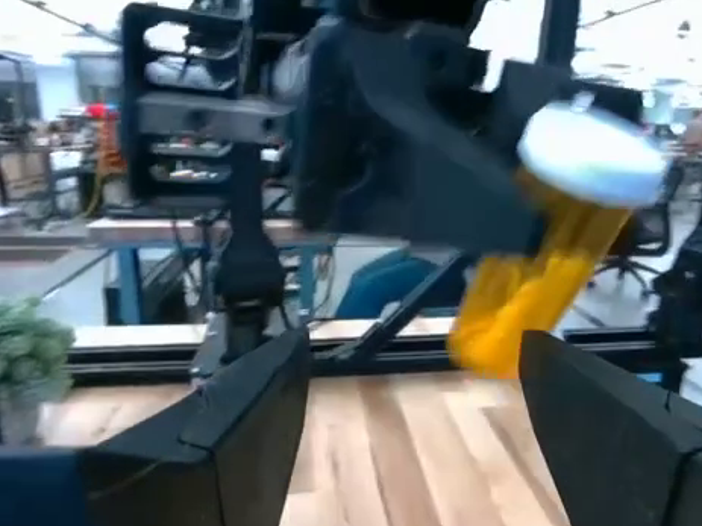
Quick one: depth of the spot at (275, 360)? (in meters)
approximately 0.086 m
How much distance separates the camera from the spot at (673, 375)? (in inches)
approximately 25.5 in
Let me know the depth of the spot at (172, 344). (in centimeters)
approximately 67.6 cm
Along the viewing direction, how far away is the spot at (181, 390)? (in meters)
approximately 0.590 m
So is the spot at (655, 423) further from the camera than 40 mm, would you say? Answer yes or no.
yes
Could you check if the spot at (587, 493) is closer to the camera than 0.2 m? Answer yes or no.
yes
